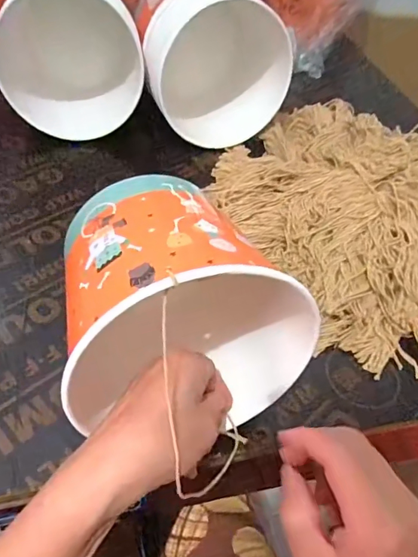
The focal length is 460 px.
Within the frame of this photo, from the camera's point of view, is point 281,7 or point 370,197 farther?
point 281,7

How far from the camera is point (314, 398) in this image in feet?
1.228

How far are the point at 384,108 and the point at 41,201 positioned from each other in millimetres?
581

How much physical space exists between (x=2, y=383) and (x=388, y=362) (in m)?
0.326

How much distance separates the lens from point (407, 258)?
43.5cm

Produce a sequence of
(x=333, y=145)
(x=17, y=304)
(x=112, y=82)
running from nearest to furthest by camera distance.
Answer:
1. (x=17, y=304)
2. (x=333, y=145)
3. (x=112, y=82)

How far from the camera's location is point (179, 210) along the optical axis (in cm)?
29.3

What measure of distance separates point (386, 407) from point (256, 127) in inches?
14.74

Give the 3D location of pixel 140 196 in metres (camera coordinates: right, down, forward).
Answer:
(-0.045, -0.054, 0.305)

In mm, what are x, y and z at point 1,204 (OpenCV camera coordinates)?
(-224, -79, 488)

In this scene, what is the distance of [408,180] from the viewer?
0.481m

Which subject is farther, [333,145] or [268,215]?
[333,145]

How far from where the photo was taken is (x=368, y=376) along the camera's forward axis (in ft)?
1.294

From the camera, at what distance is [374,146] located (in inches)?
22.27

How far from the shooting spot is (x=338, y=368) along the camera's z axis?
39.9 cm

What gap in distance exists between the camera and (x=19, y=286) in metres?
0.418

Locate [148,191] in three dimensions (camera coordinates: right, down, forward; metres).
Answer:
(-0.041, -0.059, 0.311)

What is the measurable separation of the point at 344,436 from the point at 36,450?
213 mm

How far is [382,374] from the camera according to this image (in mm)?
396

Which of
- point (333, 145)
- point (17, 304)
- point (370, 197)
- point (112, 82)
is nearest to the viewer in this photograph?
point (17, 304)

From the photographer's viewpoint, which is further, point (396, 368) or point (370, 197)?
point (370, 197)

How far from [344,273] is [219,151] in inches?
9.89

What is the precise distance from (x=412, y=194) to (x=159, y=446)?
37.0 centimetres
